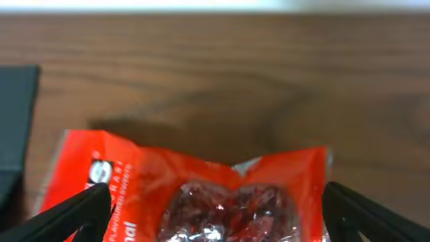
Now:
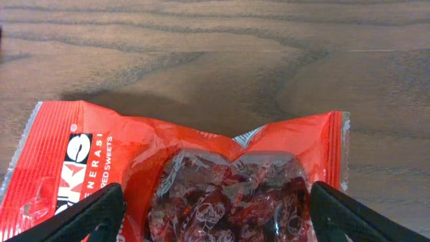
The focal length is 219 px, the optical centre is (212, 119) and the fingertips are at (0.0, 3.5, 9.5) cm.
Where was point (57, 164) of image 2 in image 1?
[81, 185]
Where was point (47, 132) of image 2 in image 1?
[73, 157]
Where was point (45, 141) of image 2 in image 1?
[71, 164]
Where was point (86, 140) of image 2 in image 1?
[107, 166]
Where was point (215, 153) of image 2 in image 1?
[217, 184]
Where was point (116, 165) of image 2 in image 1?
[132, 190]
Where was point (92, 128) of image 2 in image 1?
[112, 156]
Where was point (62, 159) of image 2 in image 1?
[85, 181]
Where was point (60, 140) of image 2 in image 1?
[83, 165]
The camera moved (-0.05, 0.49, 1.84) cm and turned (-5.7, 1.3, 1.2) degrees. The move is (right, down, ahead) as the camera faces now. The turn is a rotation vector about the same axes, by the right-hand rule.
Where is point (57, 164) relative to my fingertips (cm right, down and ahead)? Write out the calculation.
Match in image 1: (81, 185)
Lens distortion: small
Without the rotation = (81, 185) rotated by (5.7, -1.3, -1.2) degrees = (79, 165)
Disparity in x = 79 - 57 = 22 px
Pixels from centre = 79 - 212 = -133 px
Depth = (focal length * move right - pixels from centre * move ahead) / disparity = (219 * (-0.05) - (-133) * 1.84) / 22 = (-10.95 - (-244.72)) / 22 = 233.77 / 22 = 10.6 cm
Right of the camera = (x - centre x) * depth / focal length = (57 - 212) * 10.6 / 219 = -7.5 cm
Down from the camera = (y - centre y) * depth / focal length = (164 - 119) * 10.6 / 219 = 2.2 cm
From the fingertips = (right, down, depth) - fingertips = (-7.5, 2.2, 10.6) - (0.0, 3.5, 9.5) = (-7.5, -1.3, 1.1) cm
Would closing now pinch that exact spot? no
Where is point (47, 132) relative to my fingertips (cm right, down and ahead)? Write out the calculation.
Match in image 1: (73, 157)
Lens distortion: small
Without the rotation = (73, 157) rotated by (5.7, -1.3, -1.2) degrees = (68, 138)
Disparity in x = 68 - 47 = 21 px
Pixels from centre = 68 - 212 = -144 px
Depth = (focal length * move right - pixels from centre * move ahead) / disparity = (219 * (-0.05) - (-144) * 1.84) / 21 = (-10.95 - (-264.96)) / 21 = 254.01 / 21 = 12.1 cm
Right of the camera ~ -9.3 cm
Down from the camera ~ 0.7 cm
From the fingertips = (right, down, depth) - fingertips = (-9.3, 0.7, 12.1) - (0.0, 3.5, 9.5) = (-9.3, -2.8, 2.6) cm
Would closing now pinch that exact spot? no
